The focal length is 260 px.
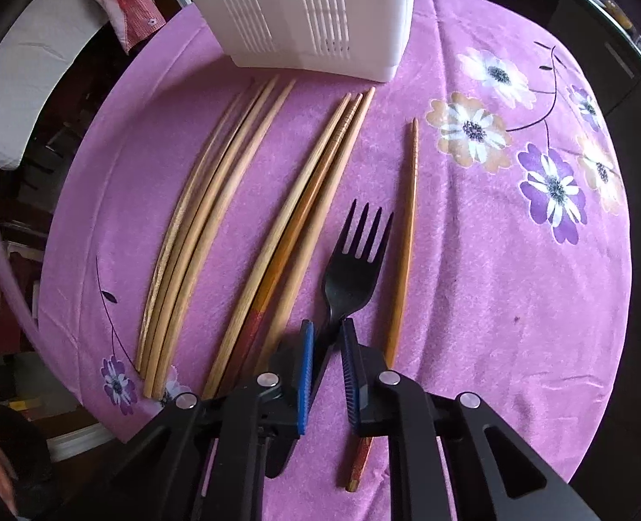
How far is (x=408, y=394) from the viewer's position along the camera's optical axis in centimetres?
6.6

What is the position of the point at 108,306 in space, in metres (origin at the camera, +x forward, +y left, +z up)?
(0.155, 0.167, -0.035)

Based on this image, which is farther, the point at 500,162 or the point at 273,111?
the point at 273,111

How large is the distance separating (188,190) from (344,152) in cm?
10.3

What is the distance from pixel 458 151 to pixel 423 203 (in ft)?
0.149

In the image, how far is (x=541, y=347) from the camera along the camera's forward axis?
0.110 metres

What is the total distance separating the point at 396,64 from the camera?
13.1 cm

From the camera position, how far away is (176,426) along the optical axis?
0.052 metres

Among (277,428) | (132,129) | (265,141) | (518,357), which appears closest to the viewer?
(277,428)

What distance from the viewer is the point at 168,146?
0.167 m

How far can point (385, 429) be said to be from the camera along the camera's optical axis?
6.2cm

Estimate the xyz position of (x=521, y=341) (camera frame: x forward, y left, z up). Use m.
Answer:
(0.113, -0.116, -0.046)

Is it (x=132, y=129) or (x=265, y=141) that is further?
(x=132, y=129)

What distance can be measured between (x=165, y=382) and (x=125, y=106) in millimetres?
281

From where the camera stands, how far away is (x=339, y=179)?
14.2cm

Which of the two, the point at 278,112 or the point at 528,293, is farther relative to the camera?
the point at 278,112

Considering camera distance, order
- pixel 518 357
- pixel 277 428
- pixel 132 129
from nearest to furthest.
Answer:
pixel 277 428 < pixel 518 357 < pixel 132 129

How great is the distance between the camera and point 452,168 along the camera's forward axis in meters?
0.134

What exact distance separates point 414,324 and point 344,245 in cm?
5.4

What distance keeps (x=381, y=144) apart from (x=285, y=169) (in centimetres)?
5.9

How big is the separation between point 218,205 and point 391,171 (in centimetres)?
10.3

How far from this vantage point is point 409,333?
12.5 cm

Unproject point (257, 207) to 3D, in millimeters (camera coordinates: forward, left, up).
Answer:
(146, 36, 30)
